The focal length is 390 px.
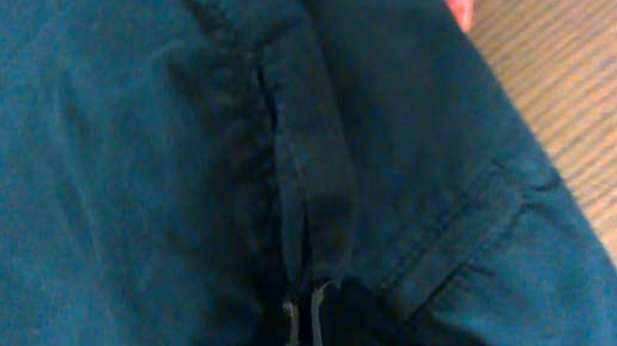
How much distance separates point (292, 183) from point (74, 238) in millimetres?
70

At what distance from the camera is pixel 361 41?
114 millimetres

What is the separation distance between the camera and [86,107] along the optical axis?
11.8cm

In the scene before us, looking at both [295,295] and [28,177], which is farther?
[28,177]

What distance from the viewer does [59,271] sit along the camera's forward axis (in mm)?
119

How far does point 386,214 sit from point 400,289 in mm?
21

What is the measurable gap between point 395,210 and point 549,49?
0.262 ft

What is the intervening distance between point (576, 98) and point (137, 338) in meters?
0.158

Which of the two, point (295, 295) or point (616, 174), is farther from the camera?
point (616, 174)

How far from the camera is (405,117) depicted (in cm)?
11.3

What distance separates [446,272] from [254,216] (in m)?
0.056

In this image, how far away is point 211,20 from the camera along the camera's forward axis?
11.7 cm

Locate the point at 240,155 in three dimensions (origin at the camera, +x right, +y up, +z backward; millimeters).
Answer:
(-20, 5, -114)

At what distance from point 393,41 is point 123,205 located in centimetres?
9.3

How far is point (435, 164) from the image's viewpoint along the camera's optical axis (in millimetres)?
112

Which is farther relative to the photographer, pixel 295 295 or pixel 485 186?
pixel 485 186

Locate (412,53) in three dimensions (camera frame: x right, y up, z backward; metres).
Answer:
(0.031, 0.035, -0.114)

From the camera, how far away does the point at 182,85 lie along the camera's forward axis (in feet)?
0.379

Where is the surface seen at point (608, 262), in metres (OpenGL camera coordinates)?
(0.086, -0.026, -0.112)

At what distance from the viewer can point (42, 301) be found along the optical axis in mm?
120

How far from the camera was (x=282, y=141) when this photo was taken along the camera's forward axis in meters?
0.112
